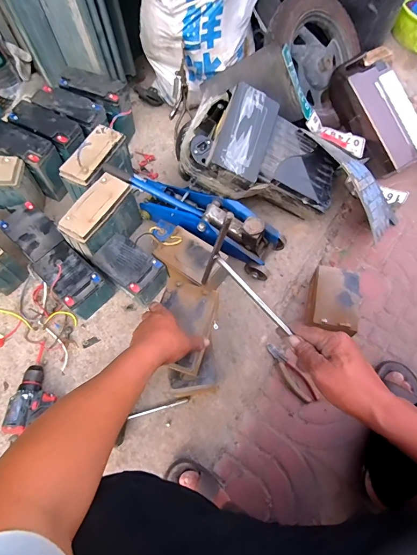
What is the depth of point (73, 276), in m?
0.738
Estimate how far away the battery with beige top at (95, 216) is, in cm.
80.1
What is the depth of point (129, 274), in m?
0.746
